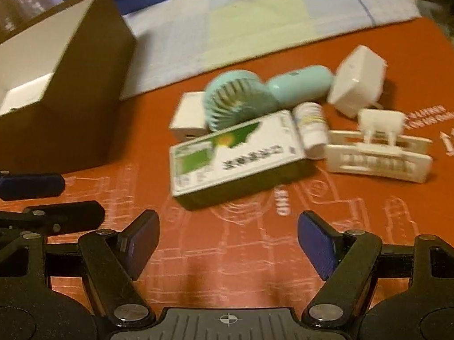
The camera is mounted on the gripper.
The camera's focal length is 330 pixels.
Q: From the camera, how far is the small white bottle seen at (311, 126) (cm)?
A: I'd say 26.1 cm.
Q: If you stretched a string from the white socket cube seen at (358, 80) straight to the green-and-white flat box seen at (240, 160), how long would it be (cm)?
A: I'd say 11.2 cm.
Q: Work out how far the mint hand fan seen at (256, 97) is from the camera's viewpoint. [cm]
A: Somewhere near 27.8 cm.
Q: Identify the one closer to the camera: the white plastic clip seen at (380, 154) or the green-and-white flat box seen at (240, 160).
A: The white plastic clip is the nearer one.
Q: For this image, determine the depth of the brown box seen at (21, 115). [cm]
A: Roughly 27.3 cm.
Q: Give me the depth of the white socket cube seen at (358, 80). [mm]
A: 245 mm.
